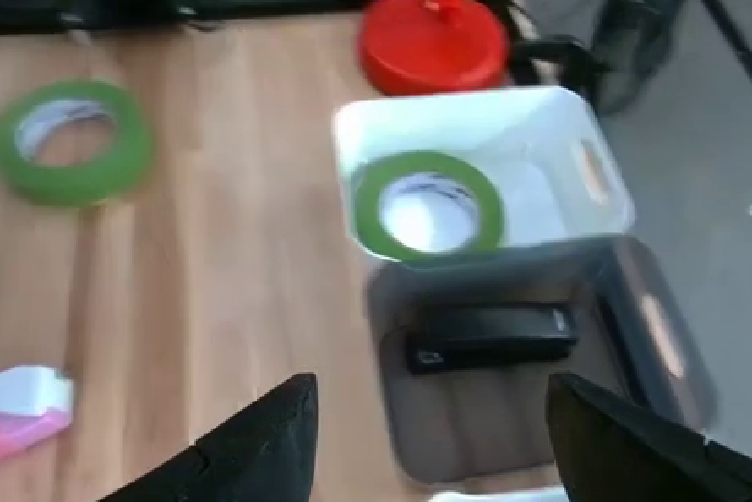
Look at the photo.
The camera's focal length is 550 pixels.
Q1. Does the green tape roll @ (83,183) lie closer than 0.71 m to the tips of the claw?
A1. Yes.

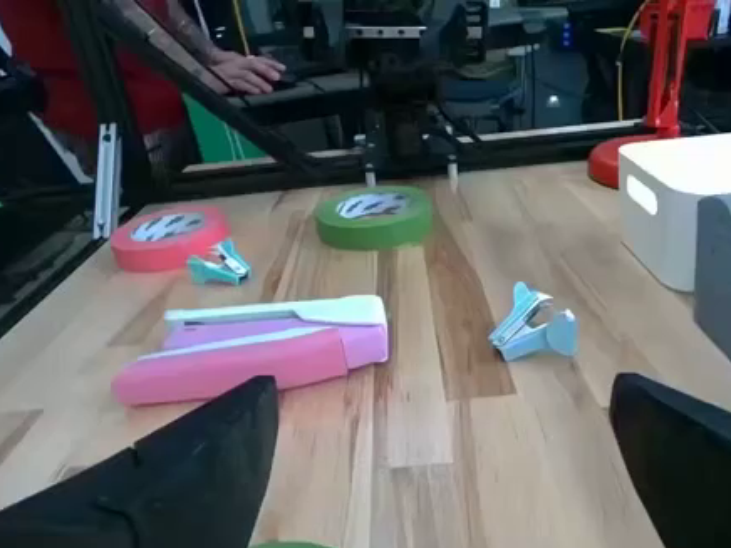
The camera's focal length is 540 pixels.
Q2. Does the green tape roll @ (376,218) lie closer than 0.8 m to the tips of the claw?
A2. Yes.

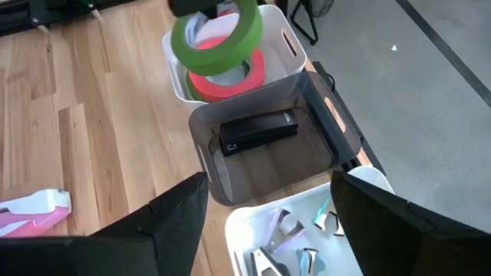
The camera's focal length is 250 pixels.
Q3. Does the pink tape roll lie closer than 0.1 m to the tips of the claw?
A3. No.

